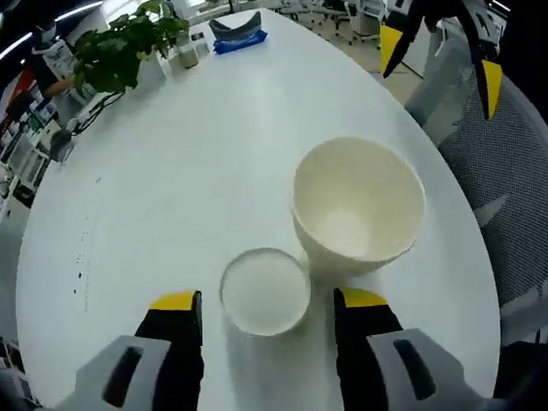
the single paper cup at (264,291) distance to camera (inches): 4.4
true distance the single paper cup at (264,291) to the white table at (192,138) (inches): 11.3
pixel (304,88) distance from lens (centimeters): 33.7
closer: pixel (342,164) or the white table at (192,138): pixel (342,164)
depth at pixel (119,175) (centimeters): 30.4
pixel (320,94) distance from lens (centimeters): 32.2
